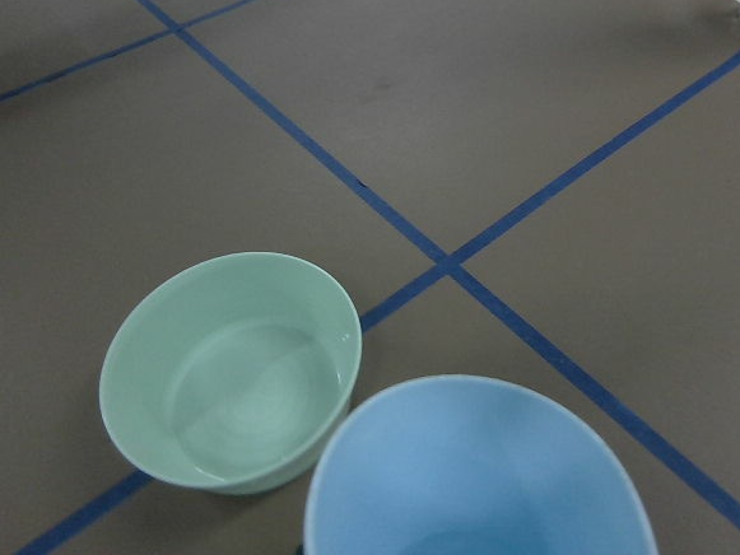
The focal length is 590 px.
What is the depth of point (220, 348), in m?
0.32
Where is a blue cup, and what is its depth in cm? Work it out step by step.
Position in the image: (478, 466)
Edge pixels: (317, 465), (622, 465)
Apparent span = 622 - 317 = 305 px
Actual span: about 8.6 cm
Distance from the camera = focal length * actual span / apparent span = 590 * 8.6 / 305 = 16.6 cm
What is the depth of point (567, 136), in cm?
43.1
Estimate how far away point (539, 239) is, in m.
0.37
